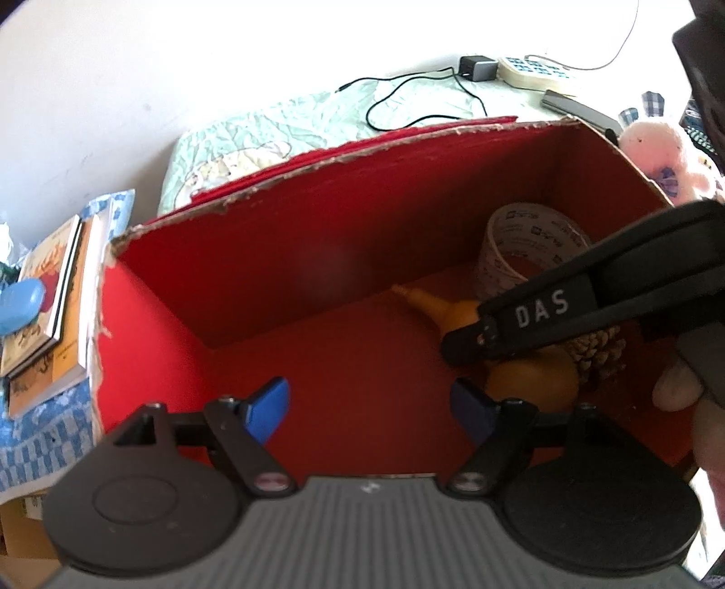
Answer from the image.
the red cardboard box at (317, 236) camera depth - 17.6 cm.
the point at (438, 341) to the point at (396, 42) dist - 49.4 cm.
